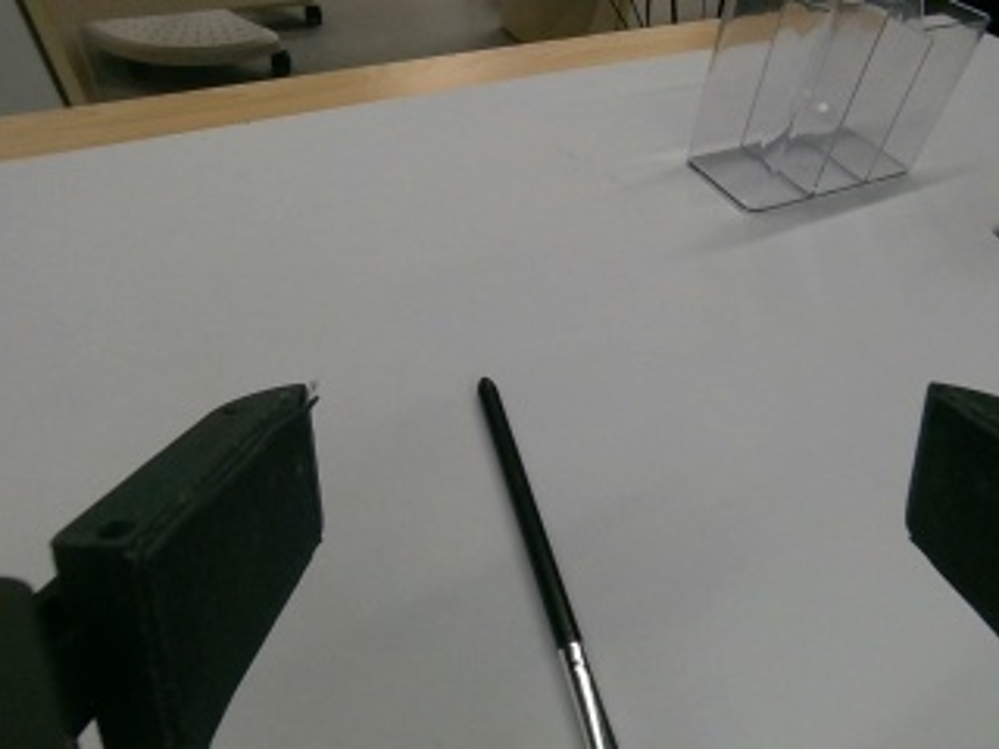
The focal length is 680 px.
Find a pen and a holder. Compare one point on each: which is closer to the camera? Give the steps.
Pen: at (582, 685), depth: about 17.9 cm
Holder: at (835, 70), depth: about 30.3 cm
Compare the depths: 17.9 < 30.3
Answer: pen
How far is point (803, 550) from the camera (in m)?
0.215
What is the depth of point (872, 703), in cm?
18.3
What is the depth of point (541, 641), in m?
0.188
